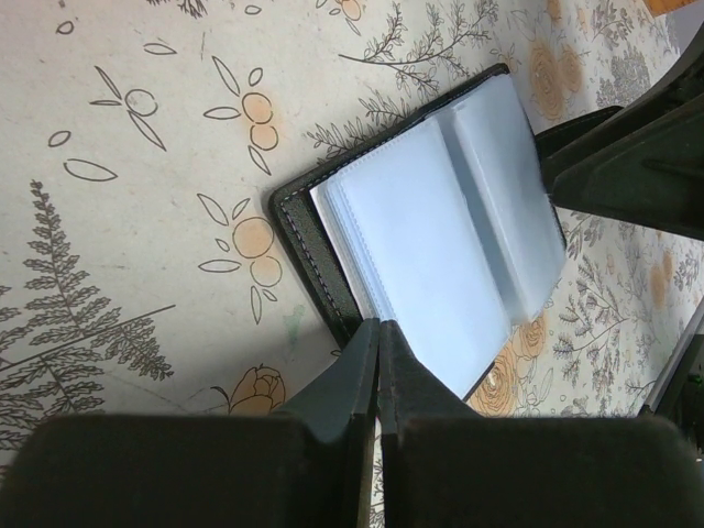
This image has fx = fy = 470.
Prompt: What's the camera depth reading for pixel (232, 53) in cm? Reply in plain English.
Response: Estimated at 13.1 cm.

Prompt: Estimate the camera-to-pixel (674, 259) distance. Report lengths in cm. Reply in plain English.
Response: The depth is 41.8 cm.

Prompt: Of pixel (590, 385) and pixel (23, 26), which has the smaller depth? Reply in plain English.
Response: Pixel (23, 26) is closer to the camera.

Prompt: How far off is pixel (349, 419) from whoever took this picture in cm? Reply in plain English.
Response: Looks like 7.4 cm.

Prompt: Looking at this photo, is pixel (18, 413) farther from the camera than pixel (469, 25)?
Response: no

